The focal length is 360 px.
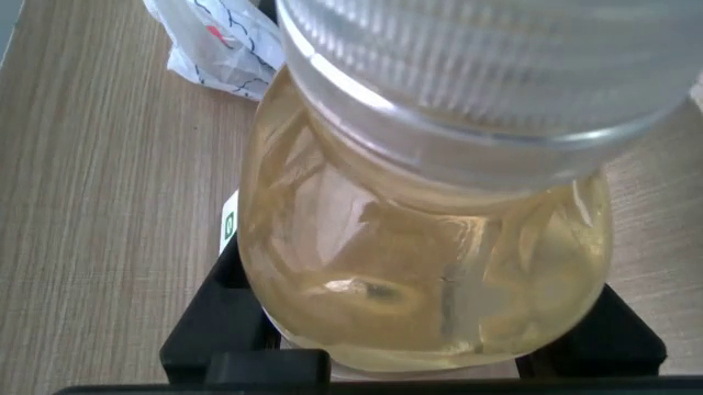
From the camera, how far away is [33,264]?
20.7 centimetres

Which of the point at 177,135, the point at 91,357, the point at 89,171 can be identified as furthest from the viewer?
the point at 177,135

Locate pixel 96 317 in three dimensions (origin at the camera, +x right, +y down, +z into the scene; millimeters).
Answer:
(-153, 74, 211)

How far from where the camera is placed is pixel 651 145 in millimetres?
332

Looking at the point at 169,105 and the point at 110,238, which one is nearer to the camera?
the point at 110,238

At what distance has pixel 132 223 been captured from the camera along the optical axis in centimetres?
24.3

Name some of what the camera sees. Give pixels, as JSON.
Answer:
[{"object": "jar", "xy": [428, 252]}]

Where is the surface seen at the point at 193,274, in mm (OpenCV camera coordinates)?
(-110, 56, 249)

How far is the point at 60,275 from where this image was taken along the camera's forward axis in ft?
0.69

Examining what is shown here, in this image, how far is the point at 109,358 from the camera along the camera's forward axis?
0.21 m

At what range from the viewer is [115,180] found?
0.25m

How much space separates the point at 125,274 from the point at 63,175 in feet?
0.26

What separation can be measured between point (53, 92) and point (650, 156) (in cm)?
49.8

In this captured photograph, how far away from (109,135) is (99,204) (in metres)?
0.06

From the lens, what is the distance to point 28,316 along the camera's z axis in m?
0.20

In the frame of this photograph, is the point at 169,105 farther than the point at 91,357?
Yes

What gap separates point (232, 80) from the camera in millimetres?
306

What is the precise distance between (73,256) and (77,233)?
0.01 m
